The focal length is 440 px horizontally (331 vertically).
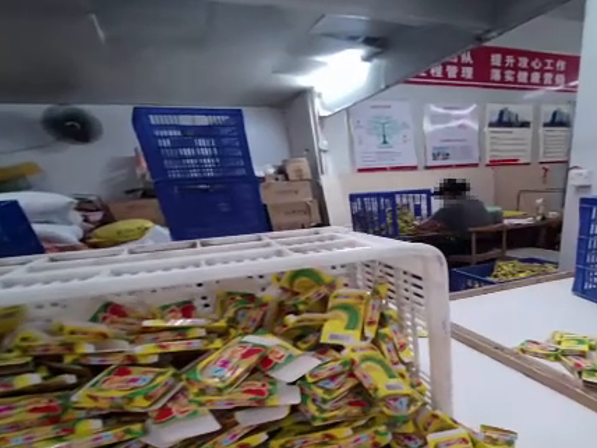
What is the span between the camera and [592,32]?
5.575 feet

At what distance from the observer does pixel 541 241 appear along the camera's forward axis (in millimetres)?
4231

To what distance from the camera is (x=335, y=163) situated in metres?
5.430

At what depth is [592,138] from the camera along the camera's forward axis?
1.787 metres

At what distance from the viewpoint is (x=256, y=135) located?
6.161m

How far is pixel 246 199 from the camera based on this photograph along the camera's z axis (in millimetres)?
2650
